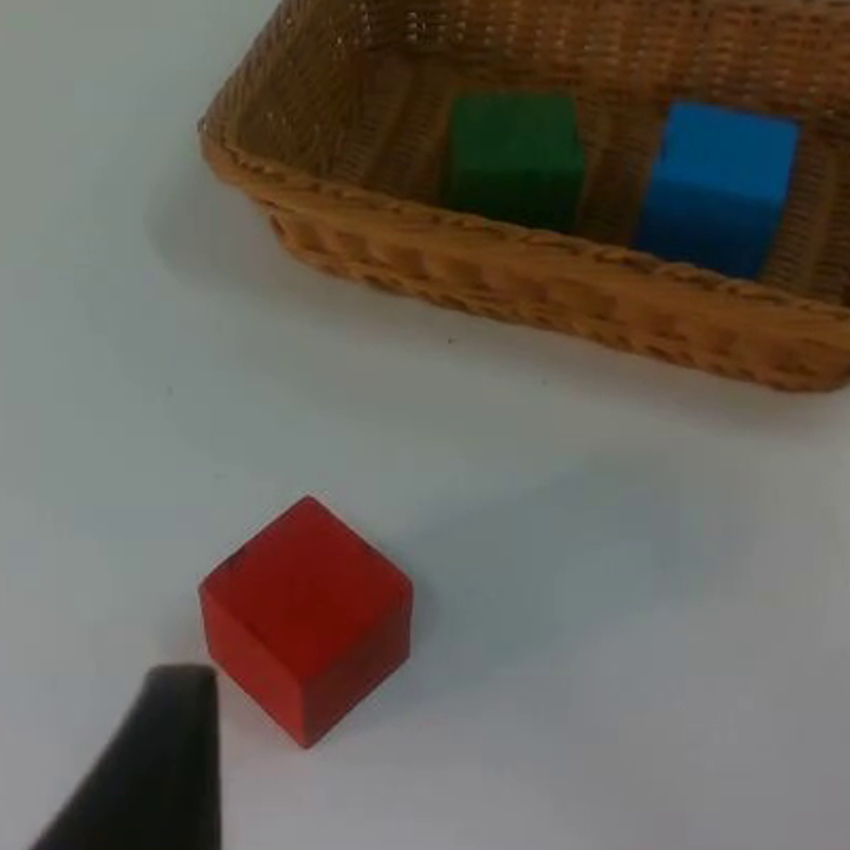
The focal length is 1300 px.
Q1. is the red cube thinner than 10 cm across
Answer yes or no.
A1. Yes

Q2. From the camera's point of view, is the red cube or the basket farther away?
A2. The basket

